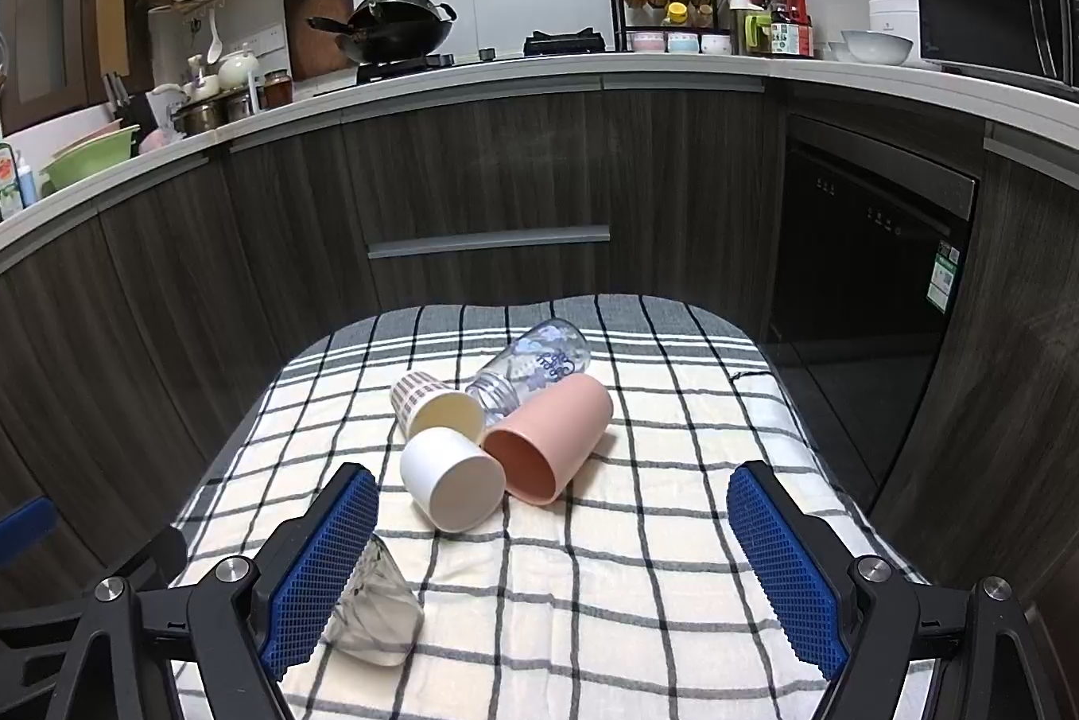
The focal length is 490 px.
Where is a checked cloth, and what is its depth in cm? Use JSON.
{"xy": [604, 662], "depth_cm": 25.3}
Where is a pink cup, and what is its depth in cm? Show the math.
Pixel: (546, 439)
Edges: (528, 401), (579, 469)
Size in the image = sqrt((579 - 528)**2 + (469 - 401)**2) = 85 px
Actual size ~ 6.6 cm
Distance = focal length * actual size / size in the image = 490 * 6.6 / 85 = 38.0 cm
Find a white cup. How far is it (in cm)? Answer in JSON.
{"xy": [454, 478], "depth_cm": 33.2}
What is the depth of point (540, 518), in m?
0.36
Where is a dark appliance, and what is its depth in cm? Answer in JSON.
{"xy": [873, 238], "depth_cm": 62.6}
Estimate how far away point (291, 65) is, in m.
1.34
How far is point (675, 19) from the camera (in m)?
1.09
